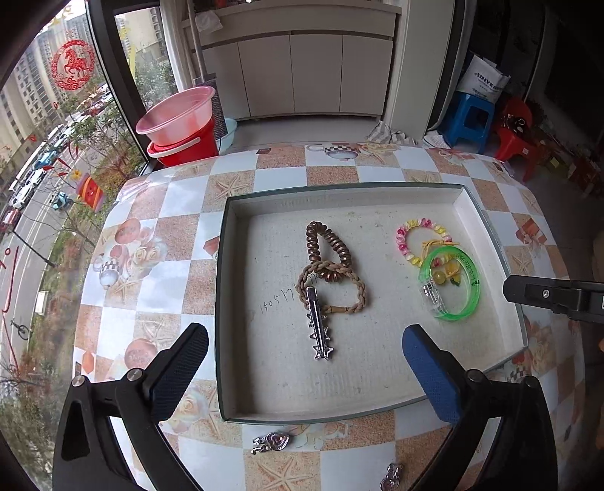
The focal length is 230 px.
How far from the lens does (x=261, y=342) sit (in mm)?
192

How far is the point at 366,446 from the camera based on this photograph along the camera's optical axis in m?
0.147

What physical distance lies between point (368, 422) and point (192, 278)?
22.3cm

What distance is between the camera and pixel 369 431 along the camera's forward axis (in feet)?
0.505

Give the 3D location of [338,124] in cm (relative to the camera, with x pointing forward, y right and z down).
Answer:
(133.3, 22.1, -87.1)

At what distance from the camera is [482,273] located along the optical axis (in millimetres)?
217

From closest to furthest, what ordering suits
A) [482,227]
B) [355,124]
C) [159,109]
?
[482,227] < [159,109] < [355,124]

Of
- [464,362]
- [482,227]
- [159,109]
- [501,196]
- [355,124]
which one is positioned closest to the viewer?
[464,362]

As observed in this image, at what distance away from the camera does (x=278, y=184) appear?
0.277 meters

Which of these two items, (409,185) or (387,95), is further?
(387,95)

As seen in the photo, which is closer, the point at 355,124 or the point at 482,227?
the point at 482,227

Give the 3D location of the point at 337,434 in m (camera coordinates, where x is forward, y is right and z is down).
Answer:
(0.155, 0.028, 0.149)

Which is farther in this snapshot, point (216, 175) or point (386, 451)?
point (216, 175)

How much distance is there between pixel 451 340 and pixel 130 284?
1.190 ft

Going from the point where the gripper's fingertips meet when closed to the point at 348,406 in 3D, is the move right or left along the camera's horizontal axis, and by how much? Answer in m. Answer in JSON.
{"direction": "right", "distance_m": 0.038}

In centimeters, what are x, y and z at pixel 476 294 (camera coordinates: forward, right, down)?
(18.9, 17.6, 3.7)

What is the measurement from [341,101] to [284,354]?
4.928 feet

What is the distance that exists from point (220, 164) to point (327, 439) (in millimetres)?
353

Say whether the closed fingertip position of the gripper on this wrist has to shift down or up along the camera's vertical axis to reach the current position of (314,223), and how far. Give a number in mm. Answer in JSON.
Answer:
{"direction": "up", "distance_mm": 68}

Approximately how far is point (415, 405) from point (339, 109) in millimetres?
1558

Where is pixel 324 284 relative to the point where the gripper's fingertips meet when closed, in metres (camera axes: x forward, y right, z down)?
(0.086, 0.019, -0.010)

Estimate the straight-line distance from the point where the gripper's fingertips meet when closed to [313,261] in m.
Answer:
0.087

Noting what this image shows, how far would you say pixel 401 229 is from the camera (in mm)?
236

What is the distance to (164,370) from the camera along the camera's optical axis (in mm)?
67

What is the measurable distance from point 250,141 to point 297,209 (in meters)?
1.252

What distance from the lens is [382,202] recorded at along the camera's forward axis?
259 mm

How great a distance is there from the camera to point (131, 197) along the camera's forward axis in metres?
0.289
